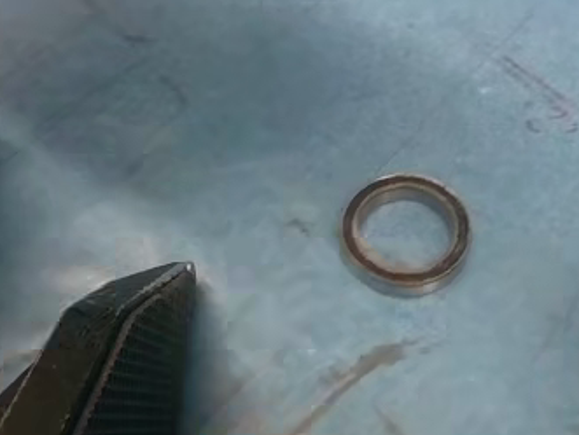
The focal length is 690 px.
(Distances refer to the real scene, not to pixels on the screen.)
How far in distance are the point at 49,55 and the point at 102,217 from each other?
1.65 inches

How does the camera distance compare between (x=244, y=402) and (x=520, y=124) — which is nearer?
(x=244, y=402)

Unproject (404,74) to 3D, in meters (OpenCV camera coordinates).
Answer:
(0.023, -0.028, 0.133)

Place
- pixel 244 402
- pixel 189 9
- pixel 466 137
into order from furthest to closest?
pixel 189 9
pixel 466 137
pixel 244 402

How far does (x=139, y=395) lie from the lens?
0.080 metres

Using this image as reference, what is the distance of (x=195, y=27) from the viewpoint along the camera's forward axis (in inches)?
5.63

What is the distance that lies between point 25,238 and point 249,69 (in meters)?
0.052

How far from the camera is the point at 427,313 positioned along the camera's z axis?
10.6 cm

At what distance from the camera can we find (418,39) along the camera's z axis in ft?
0.453

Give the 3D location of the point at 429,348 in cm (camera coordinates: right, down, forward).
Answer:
(2.1, 2.0, 10.2)

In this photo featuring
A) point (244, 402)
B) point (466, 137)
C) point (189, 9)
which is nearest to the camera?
point (244, 402)

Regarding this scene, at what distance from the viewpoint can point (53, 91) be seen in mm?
135

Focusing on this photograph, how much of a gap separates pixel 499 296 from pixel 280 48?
0.217ft

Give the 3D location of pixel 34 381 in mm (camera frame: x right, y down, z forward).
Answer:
(-26, 17, 72)

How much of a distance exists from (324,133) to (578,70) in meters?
0.052

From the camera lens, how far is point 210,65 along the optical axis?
0.137 metres

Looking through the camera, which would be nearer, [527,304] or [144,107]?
[527,304]

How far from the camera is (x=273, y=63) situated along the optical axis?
0.137 m

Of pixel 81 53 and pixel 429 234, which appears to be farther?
pixel 81 53

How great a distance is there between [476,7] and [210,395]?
0.096 m

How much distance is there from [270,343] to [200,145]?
0.041m

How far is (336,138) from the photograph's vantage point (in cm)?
12.5

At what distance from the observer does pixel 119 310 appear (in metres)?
0.080
